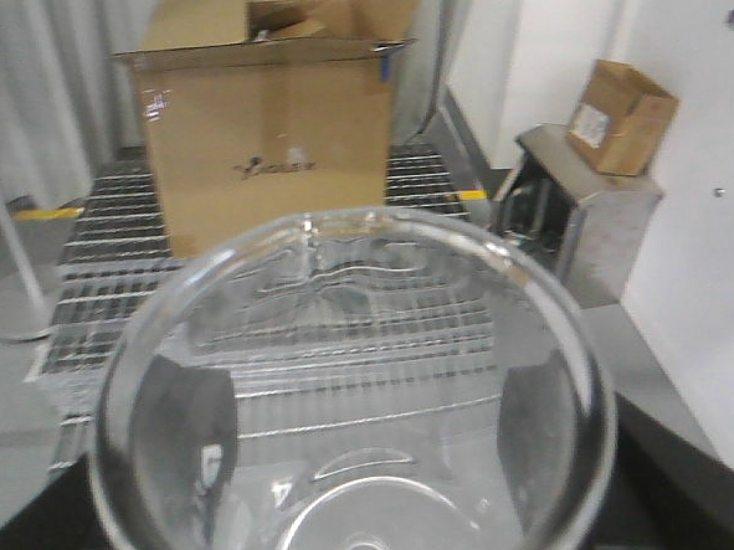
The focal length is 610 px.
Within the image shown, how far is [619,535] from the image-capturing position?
3.27 inches

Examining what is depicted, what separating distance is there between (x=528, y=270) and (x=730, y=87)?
130.7 centimetres

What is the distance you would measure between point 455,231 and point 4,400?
1525 mm

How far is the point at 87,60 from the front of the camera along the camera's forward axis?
1.698 meters

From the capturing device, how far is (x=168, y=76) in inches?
44.94

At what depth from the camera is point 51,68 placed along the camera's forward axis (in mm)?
1609

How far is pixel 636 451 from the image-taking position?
89 millimetres

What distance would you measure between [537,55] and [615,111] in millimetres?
428

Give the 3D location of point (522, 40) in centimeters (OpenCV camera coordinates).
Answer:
(43.1, -65.4, 168.7)

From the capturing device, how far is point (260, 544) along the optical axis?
0.119 meters

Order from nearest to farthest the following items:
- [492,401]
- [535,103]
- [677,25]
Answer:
[492,401]
[677,25]
[535,103]

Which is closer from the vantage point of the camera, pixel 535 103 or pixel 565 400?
pixel 565 400

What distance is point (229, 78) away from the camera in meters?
1.162

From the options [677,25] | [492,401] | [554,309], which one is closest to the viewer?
[554,309]

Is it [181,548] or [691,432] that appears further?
[691,432]

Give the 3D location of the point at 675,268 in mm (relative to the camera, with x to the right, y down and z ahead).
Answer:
(703, -15, 1409)

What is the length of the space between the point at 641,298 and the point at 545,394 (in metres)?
1.595

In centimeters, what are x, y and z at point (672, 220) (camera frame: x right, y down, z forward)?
(69.7, -12.6, 140.4)

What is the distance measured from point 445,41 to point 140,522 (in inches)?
71.15

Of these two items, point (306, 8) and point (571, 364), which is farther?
point (306, 8)

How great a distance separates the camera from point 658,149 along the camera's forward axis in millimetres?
1428

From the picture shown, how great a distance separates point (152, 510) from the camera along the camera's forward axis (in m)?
0.092

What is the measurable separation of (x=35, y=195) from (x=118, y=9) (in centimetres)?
62.6
